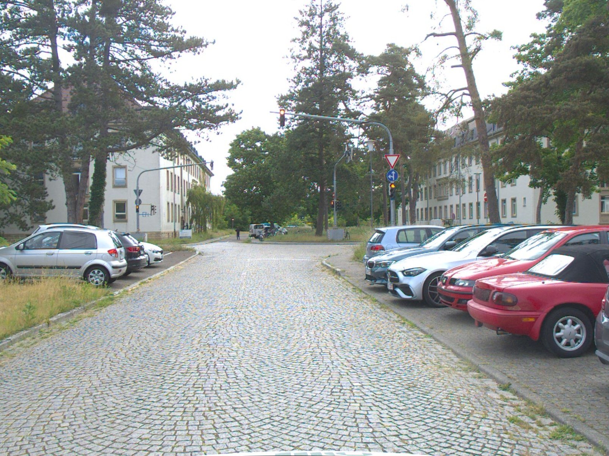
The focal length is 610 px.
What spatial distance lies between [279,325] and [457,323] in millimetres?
2812

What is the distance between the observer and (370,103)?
55204 millimetres

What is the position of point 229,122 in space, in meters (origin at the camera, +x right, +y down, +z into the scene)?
(-4.50, -6.07, 36.79)

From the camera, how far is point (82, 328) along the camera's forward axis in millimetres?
9562

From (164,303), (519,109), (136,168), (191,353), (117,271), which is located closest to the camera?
(191,353)

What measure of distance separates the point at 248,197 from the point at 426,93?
39.9 metres

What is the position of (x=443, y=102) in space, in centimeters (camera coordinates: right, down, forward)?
(784, -674, 3482)

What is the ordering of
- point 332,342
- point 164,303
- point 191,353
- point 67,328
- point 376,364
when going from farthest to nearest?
1. point 164,303
2. point 67,328
3. point 332,342
4. point 191,353
5. point 376,364

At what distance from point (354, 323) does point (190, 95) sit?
1196 inches

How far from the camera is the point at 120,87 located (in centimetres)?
3337

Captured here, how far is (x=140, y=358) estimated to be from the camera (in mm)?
7140

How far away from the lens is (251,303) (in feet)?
39.6

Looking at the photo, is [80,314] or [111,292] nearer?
[80,314]

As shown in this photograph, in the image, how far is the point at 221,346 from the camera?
25.2 feet

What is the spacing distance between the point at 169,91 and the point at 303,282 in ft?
82.4

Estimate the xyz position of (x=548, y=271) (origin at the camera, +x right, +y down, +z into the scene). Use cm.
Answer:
(308, 53, 783)

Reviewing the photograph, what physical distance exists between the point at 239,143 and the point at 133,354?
69547 mm

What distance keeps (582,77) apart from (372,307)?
10537mm

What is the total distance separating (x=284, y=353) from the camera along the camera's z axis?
7.44 m

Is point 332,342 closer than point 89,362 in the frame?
No

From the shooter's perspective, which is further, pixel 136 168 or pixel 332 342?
pixel 136 168

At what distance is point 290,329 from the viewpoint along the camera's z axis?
29.9 feet

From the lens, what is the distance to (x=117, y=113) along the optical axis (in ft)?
112
